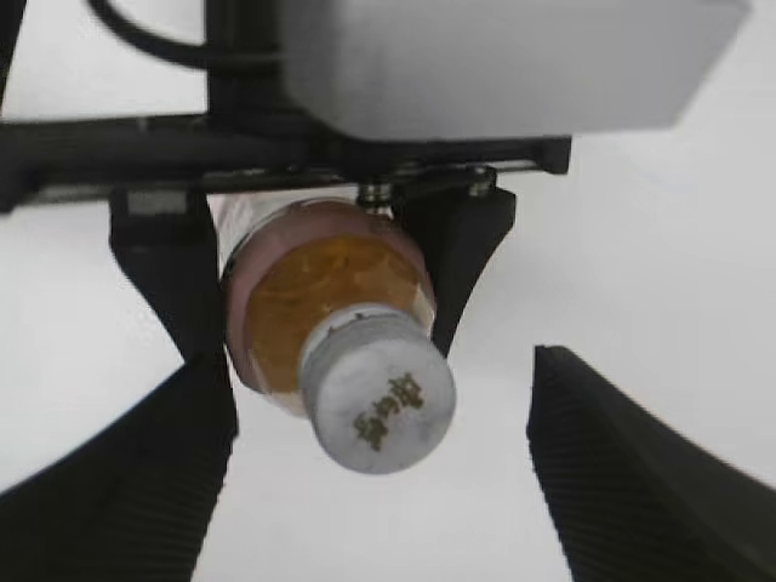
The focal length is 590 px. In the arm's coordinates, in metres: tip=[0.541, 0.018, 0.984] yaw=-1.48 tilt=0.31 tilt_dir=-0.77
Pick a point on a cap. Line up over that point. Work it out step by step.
Cap: at (377, 404)
Going straight down, the gripper lands at: (385, 393)
Error right in the image ~ -0.005 m
Error up in the image ~ 0.004 m
Image right, in the arm's axes = (cos(yaw), sin(yaw)) = (cos(-1.48), sin(-1.48)) = (0.091, -0.996)
Image up, in the arm's axes = (-sin(yaw), cos(yaw)) = (0.996, 0.091)
Move = error right * image right + error up * image up = -0.005 * (0.091, -0.996) + 0.004 * (0.996, 0.091) = (0.004, 0.005) m
New position = tip + move = (0.541, 0.018) + (0.004, 0.005) = (0.545, 0.023) m
Distance to move = sqrt(0.004**2 + 0.005**2) = 0.006 m
Lined up before moving (within 0.02 m)? 0.006 < 0.02, so yes
